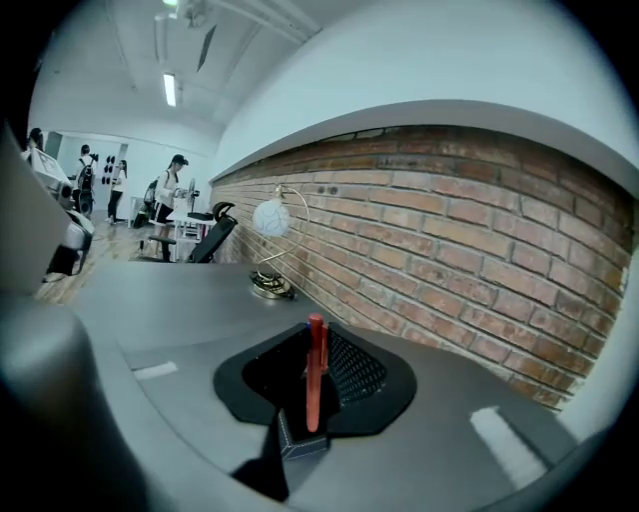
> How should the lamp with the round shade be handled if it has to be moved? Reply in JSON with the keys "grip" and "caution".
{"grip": "hold it by the base", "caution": "move it slowly and avoid knocking the round shade"}
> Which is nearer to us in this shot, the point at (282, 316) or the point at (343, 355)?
point at (343, 355)
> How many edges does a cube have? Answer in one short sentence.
A cube has 12 edges.
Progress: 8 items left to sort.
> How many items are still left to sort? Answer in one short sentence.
There are 8 items left to sort.
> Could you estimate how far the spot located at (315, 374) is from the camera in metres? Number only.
0.105
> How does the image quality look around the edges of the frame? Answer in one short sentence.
The wide-angle lens bends the scene and the corners fade to black.
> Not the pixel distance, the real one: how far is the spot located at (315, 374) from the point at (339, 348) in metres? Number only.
0.046
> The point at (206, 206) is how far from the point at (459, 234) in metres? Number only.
4.634
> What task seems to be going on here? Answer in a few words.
Handling a red stick-like object near a black mesh holder
